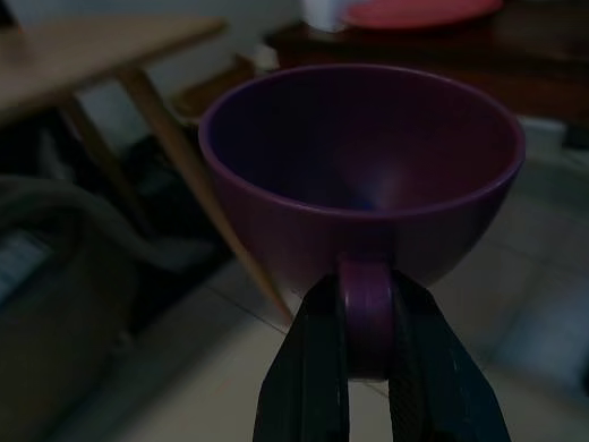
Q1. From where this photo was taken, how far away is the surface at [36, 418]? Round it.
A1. 0.90 metres

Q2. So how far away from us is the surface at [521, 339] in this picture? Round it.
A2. 0.95 metres

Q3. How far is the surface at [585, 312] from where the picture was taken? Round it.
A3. 0.97 metres

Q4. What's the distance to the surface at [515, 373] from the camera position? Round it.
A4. 0.89 metres

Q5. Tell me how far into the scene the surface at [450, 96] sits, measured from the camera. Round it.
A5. 0.15 metres

